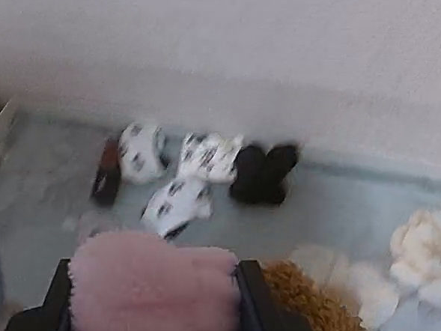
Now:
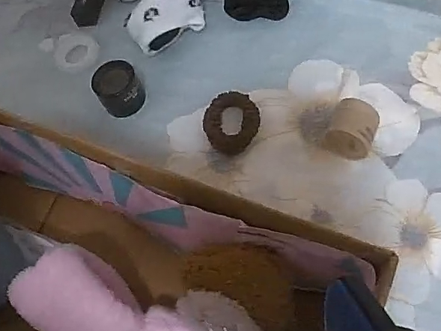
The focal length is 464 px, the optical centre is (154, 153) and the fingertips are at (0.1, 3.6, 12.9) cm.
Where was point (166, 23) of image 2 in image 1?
[178, 218]
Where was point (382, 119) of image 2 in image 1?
[366, 297]
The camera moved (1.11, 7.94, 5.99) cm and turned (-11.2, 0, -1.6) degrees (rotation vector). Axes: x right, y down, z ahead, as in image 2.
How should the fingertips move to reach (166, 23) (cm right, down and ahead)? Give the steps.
Match in image 1: (178, 218)
Lens distortion: small
Without the rotation = (178, 218) rotated by (11.2, 0, 1.6) degrees = (177, 128)
Shift in y = 128 - 23 = 105 px
Pixels from centre = 128 - 153 = -25 px
Depth = (focal length * move down - pixels from centre * move ahead) / shift = (464 * 7.94 - (-25) * 5.99) / 105 = (3684.16 - (-149.75)) / 105 = 3833.91 / 105 = 36.5 cm
Right of the camera: about 1.0 cm
Down from the camera: about -10.5 cm
From the fingertips = (right, down, depth) - fingertips = (1.0, -10.5, 36.5) - (0.1, 3.6, 12.9) = (0.9, -14.1, 23.6) cm
Between the fingers? no
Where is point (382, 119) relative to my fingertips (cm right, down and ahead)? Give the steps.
Match in image 1: (366, 297)
Lens distortion: too large to triangulate
Depth: about 30.0 cm
Right of the camera: about 16.2 cm
Down from the camera: about -2.4 cm
From the fingertips = (right, down, depth) - fingertips = (16.2, -2.4, 30.0) - (0.1, 3.6, 12.9) = (16.1, -6.0, 17.1) cm
Between the fingers? no
